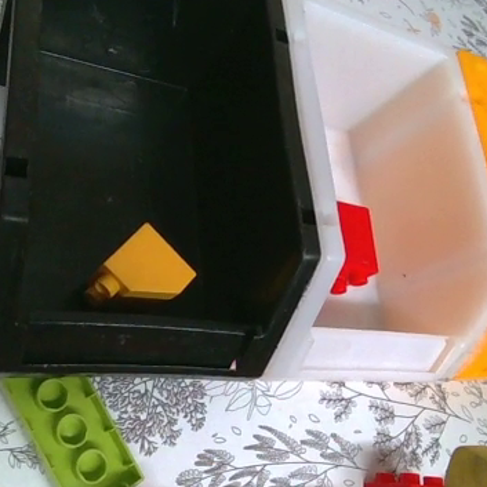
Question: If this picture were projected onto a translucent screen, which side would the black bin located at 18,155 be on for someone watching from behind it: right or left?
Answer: Right.

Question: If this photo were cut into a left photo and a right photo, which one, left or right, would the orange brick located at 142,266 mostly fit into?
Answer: Left.

